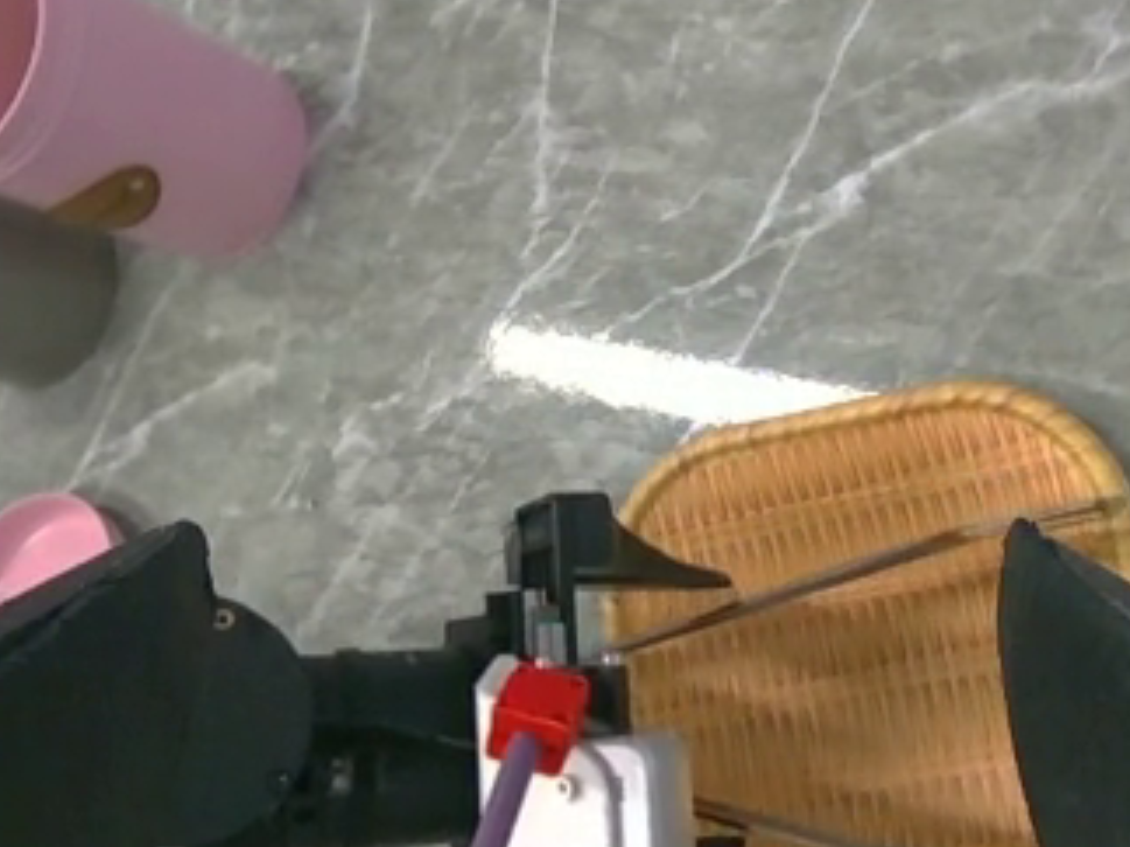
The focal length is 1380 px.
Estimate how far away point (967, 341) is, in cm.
50.6
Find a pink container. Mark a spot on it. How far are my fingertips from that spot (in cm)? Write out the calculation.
Where the fingertips would meet: at (596, 558), depth ≈ 14.9 cm
Pink container: at (40, 89), depth ≈ 54.4 cm
Ahead = object depth − fingertip depth = 54.4 − 14.9 = 39.5 cm
Right of the fingertips ≈ -23.6 cm
Down from the fingertips ≈ -13.7 cm
Total distance = √(ahead² + right² + down²) = √(39.5² + (-23.6)² + (-13.7)²) = 48.0 cm
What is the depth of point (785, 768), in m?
0.50
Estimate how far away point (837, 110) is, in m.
0.55
